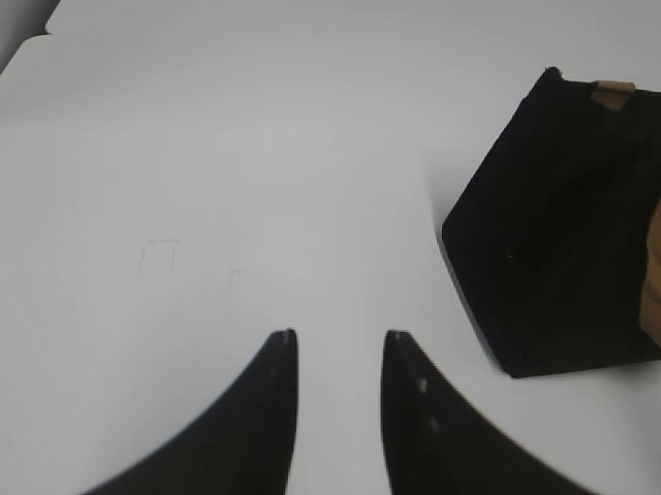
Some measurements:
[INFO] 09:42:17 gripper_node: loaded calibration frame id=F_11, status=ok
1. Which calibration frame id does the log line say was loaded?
F_11
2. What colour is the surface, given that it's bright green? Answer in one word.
White
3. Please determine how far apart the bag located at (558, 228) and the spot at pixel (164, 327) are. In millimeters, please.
257 mm.
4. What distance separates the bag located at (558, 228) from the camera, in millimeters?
286 mm.
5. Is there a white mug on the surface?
No, there isn't one.
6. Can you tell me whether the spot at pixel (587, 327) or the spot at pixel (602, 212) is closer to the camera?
The spot at pixel (602, 212).
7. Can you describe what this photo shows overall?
A plain white surface fills most of the view, with a black, bag-like object with orange-brown parts at the right edge. Two dark gripper fingers reach in from the bottom, with nothing between their tips.
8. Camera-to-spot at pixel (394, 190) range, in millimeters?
455 mm.
